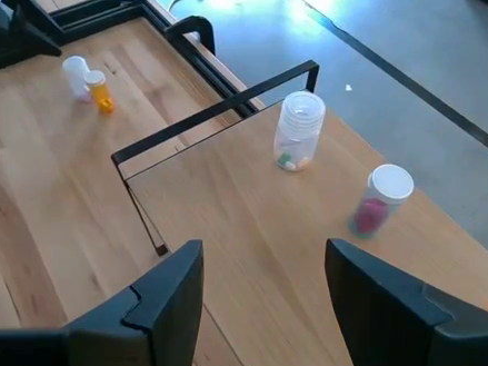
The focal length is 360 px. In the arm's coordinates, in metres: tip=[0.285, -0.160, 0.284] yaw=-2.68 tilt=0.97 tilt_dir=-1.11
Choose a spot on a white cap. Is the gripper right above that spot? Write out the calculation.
White cap: at (390, 180)
Where the gripper would land: (253, 351)
Error right in the picture ≈ 0.088 m
Error up in the picture ≈ 0.089 m
Picture right, in the arm's axes = (cos(yaw), sin(yaw)) = (cos(-2.68), sin(-2.68)) = (-0.895, -0.445)
Picture up, in the arm's axes = (-sin(yaw), cos(yaw)) = (0.445, -0.895)
Move = error right × picture right + error up × picture up = 0.088 × (-0.895, -0.445) + 0.089 × (0.445, -0.895) = (-0.039, -0.119) m
Target = tip + move = (0.285, -0.160) + (-0.039, -0.119) = (0.246, -0.279) m
Length of the move = √((-0.039)² + (-0.119)²) = 0.125 m
Lined up (within 0.02 m)? 0.125 ≥ 0.02, so no
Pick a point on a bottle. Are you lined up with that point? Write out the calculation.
Bottle: at (301, 118)
Where the gripper would land: (253, 351)
Error right in the picture ≈ 0.036 m
Error up in the picture ≈ 0.144 m
Picture right, in the arm's axes = (cos(yaw), sin(yaw)) = (cos(-2.68), sin(-2.68)) = (-0.895, -0.445)
Picture up, in the arm's axes = (-sin(yaw), cos(yaw)) = (0.445, -0.895)
Move = error right × picture right + error up × picture up = 0.036 × (-0.895, -0.445) + 0.144 × (0.445, -0.895) = (0.032, -0.145) m
Target = tip + move = (0.285, -0.160) + (0.032, -0.145) = (0.317, -0.305) m
Length of the move = √(0.032² + (-0.145)²) = 0.148 m
Lined up (within 0.02 m)? 0.148 ≥ 0.02, so no
